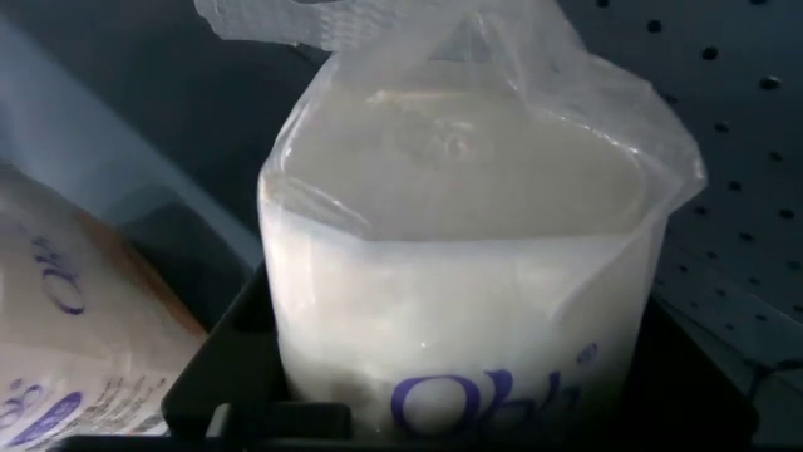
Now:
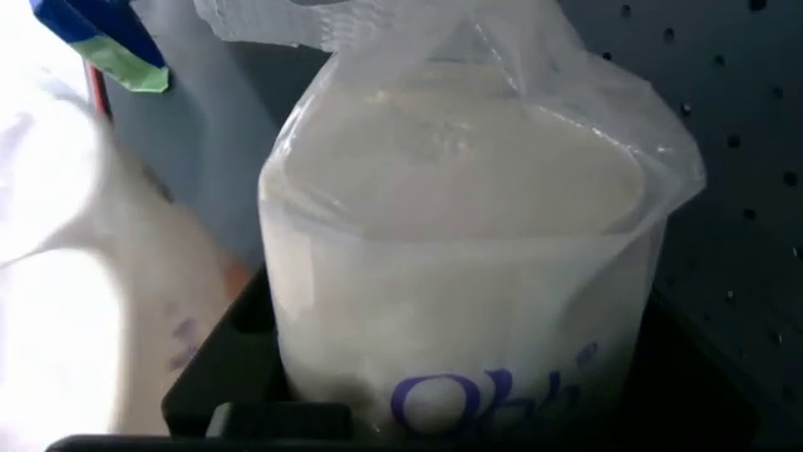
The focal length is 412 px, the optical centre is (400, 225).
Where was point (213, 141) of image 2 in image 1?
[22, 125]
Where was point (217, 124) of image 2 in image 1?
[21, 108]
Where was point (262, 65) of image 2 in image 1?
[55, 38]
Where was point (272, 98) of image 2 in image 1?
[79, 70]
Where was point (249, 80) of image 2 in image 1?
[43, 56]
